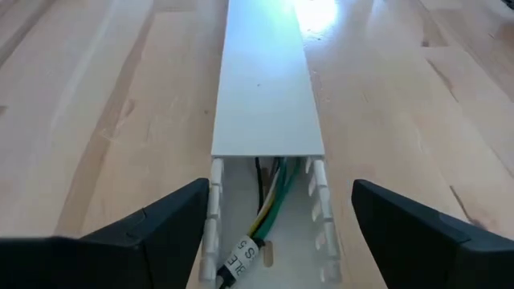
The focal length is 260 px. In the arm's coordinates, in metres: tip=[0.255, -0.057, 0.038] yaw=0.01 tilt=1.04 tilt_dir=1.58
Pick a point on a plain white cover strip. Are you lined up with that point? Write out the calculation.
Plain white cover strip: at (267, 124)
Where the gripper would land if it went straight down: (278, 231)
Offset right in the image ≈ -0.006 m
Offset up in the image ≈ 0.031 m
Image right, in the arm's axes = (cos(yaw), sin(yaw)) = (cos(0.01), sin(0.01)) = (1.000, 0.010)
Image up, in the arm's axes = (-sin(yaw), cos(yaw)) = (-0.010, 1.000)
Move = offset right × image right + offset up × image up = -0.006 × (1.000, 0.010) + 0.031 × (-0.010, 1.000) = (-0.006, 0.031) m
Target = tip + move = (0.255, -0.057) + (-0.006, 0.031) = (0.249, -0.026) m
Distance to move = √((-0.006)² + 0.031²) = 0.032 m
Lined up (within 0.02 m)? 0.032 ≥ 0.02, so no
